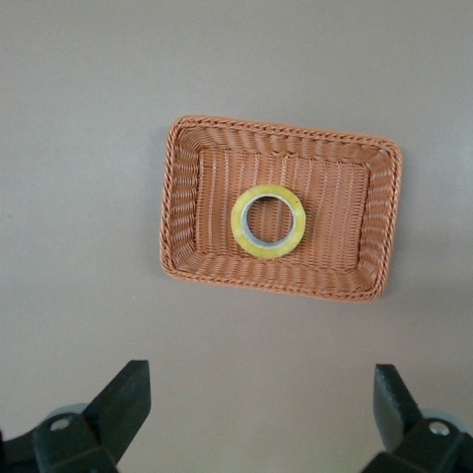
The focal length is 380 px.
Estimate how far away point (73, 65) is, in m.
0.610
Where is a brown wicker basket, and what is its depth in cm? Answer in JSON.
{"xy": [344, 174], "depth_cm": 61.2}
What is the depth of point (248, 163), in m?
0.617
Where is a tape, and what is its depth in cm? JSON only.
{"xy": [267, 250], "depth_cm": 58.1}
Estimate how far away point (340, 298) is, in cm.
57.9
